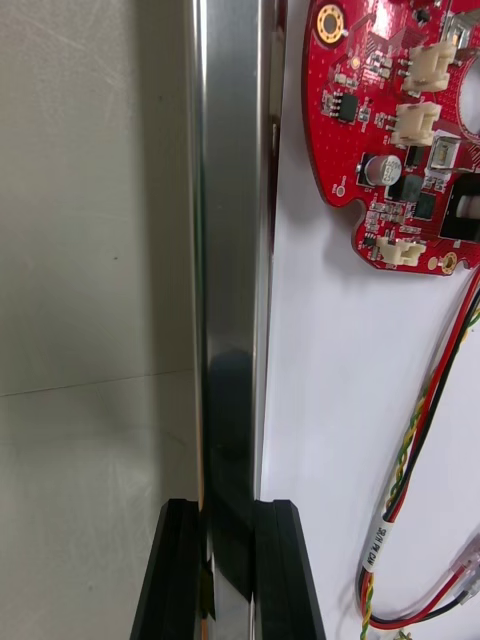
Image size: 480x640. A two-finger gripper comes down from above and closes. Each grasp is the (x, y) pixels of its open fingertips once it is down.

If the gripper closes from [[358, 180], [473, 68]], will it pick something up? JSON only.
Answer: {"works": false, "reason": "slips"}

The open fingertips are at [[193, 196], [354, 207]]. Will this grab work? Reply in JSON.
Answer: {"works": false, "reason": "misses"}

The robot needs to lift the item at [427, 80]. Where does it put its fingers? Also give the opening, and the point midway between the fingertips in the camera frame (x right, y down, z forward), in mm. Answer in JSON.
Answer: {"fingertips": [[370, 91], [463, 104]], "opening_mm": 29, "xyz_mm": [44, -52, 91]}

